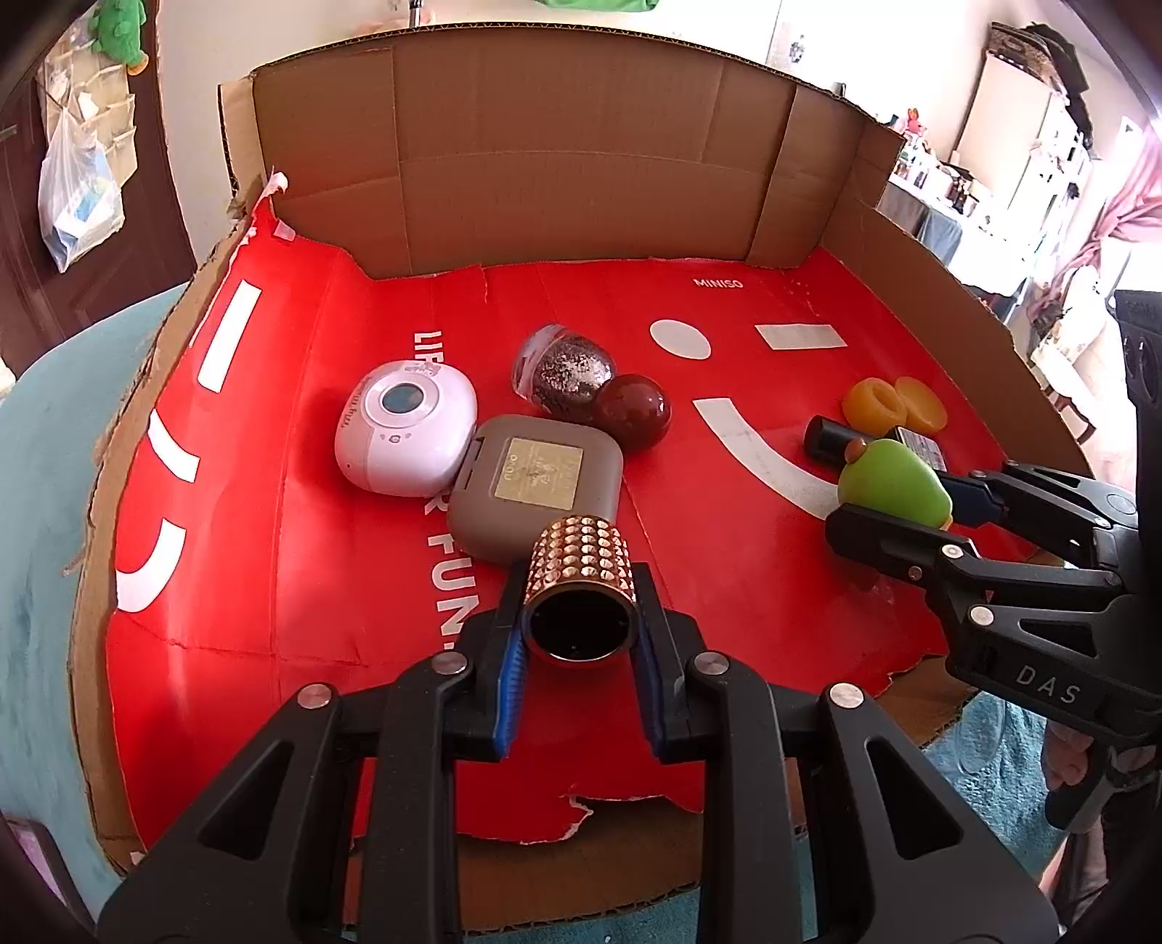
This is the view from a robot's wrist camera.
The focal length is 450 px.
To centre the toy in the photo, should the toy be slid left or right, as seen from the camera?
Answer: Left.
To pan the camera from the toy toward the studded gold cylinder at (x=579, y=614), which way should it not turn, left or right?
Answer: Right.
